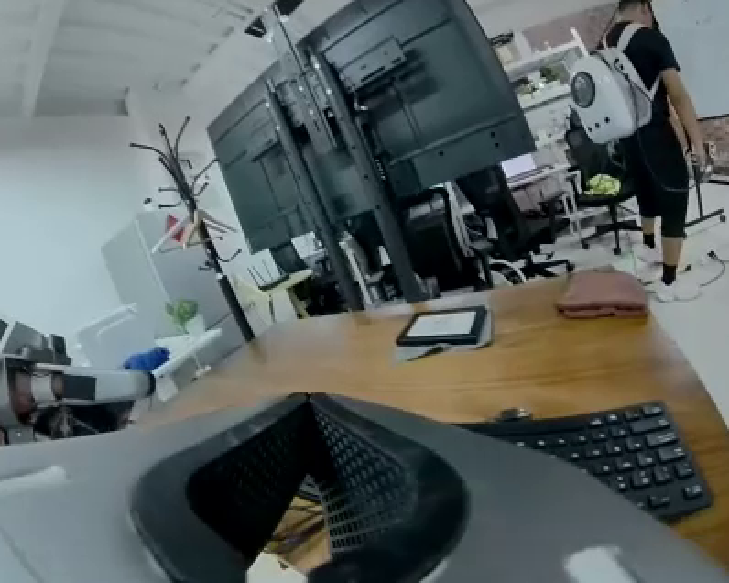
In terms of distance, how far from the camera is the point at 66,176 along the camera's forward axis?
3.902ft

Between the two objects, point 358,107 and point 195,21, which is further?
point 195,21

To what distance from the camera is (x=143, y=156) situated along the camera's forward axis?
174.9 centimetres

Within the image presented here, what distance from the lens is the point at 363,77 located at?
65.6cm

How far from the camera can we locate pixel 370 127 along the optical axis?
0.79 meters

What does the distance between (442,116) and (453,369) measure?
26.58 inches

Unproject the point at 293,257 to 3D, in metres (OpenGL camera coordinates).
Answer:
(-0.838, 0.404, -3.203)

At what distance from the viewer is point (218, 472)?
2.44 inches

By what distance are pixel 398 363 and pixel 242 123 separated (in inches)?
43.84

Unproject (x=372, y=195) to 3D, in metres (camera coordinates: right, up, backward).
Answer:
(0.028, 0.268, -0.749)

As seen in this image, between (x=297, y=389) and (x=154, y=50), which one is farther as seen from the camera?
(x=154, y=50)

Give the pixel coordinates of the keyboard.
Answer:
(610, 453)

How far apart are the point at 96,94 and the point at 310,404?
9.996 ft

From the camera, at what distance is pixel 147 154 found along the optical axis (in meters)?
1.74

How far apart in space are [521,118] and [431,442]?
2.806ft

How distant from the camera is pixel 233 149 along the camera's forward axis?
1.04m

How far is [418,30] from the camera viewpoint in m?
0.61

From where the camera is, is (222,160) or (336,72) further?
(222,160)
